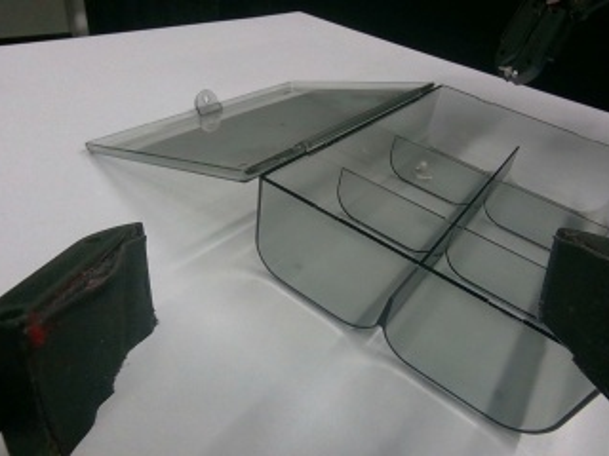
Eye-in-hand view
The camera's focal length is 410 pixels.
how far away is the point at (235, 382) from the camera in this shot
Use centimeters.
13.3 cm
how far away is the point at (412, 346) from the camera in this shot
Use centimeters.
14.0 cm
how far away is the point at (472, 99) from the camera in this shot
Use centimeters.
26.2 cm
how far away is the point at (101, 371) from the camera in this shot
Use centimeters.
6.9 cm
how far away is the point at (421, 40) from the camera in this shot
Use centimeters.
60.2 cm
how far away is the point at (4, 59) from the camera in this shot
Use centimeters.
30.7 cm
